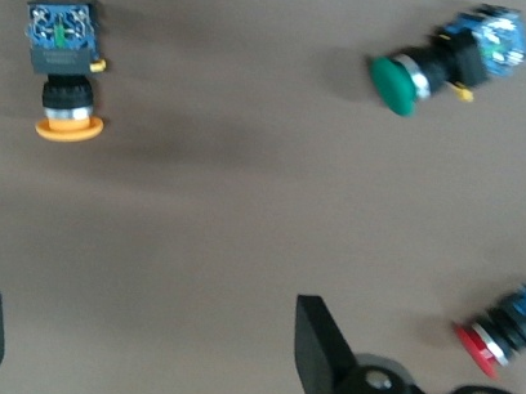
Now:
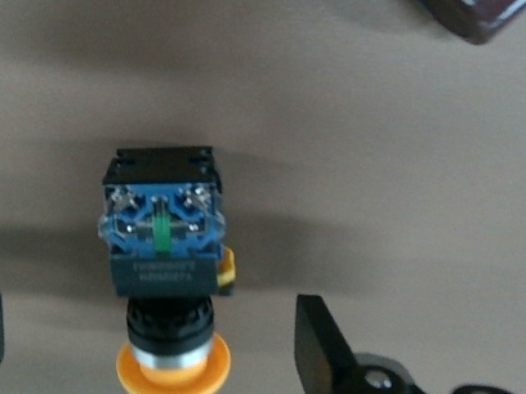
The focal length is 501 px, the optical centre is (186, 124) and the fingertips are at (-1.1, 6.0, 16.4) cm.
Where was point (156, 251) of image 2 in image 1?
[56, 46]
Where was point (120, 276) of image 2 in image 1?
[35, 58]
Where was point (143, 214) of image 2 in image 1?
[49, 24]
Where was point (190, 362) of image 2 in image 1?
[77, 116]
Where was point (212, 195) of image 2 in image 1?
[86, 14]
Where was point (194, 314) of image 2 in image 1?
[78, 88]
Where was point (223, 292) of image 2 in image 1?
[95, 77]
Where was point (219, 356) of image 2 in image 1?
[96, 119]
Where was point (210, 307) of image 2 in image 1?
[90, 89]
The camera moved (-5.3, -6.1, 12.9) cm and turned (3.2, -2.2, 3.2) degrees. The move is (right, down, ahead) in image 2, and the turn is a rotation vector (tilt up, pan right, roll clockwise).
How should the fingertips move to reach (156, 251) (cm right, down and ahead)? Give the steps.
Match in image 1: (56, 46)
Lens distortion: small
Corrected for the turn = (56, 46) rotated by (-3.2, 2.2, -3.2) degrees = (74, 82)
Parallax in y = 82 - 251 = -169 px
Pixels from centre = 82 - 124 = -42 px
Depth = (focal length * move down - pixels from centre * move ahead) / parallax = (501 * (-6.1) - (-42) * 12.9) / (-169) = (-3056.1 - (-541.8)) / (-169) = -2514.3 / (-169) = 14.9 cm
Right of the camera = (x - centre x) * depth / focal length = (156 - 186) * 14.9 / 501 = -0.9 cm
Down from the camera = (y - centre y) * depth / focal length = (251 - 124) * 14.9 / 501 = 3.8 cm
Offset = (right, down, depth) - fingertips = (-0.9, 3.8, 14.9) - (-1.1, 6.0, 16.4) = (0.2, -2.2, -1.5) cm
Would closing now pinch that exact spot? no
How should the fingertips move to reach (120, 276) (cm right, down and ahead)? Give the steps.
Match in image 1: (35, 58)
Lens distortion: small
Corrected for the turn = (35, 58) rotated by (-3.2, 2.2, -3.2) degrees = (54, 95)
Parallax in y = 95 - 276 = -181 px
Pixels from centre = 95 - 124 = -29 px
Depth = (focal length * move down - pixels from centre * move ahead) / parallax = (501 * (-6.1) - (-29) * 12.9) / (-181) = (-3056.1 - (-374.1)) / (-181) = -2682 / (-181) = 14.8 cm
Right of the camera = (x - centre x) * depth / focal length = (120 - 186) * 14.8 / 501 = -1.9 cm
Down from the camera = (y - centre y) * depth / focal length = (276 - 124) * 14.8 / 501 = 4.5 cm
Offset = (right, down, depth) - fingertips = (-1.9, 4.5, 14.8) - (-1.1, 6.0, 16.4) = (-0.8, -1.5, -1.6) cm
Would closing now pinch that exact spot? maybe
